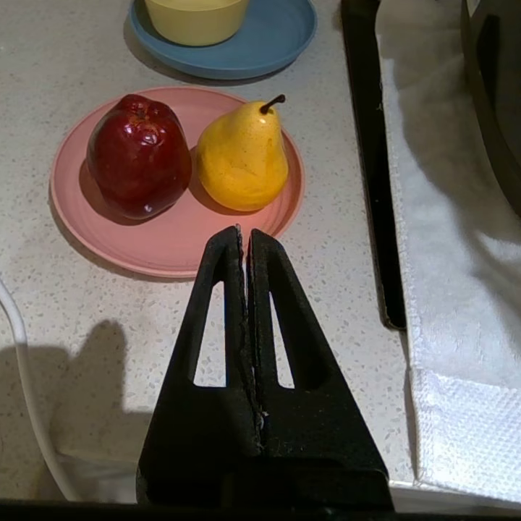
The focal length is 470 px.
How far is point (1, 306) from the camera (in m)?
0.314
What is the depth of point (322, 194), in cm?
37.6
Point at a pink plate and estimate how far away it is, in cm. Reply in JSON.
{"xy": [154, 247], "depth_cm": 33.9}
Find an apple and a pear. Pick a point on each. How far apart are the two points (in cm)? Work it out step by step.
Apple: pixel (138, 158), depth ≈ 30.8 cm
Pear: pixel (241, 160), depth ≈ 32.4 cm
Difference in the image plane ≈ 6.9 cm
Depth difference = 32.4 - 30.8 = 1.6 cm
Straight-line distance = √(difference in the image plane² + depth difference²) = √(6.9² + 1.6²) = 7.1 cm
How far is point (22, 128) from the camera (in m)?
0.403
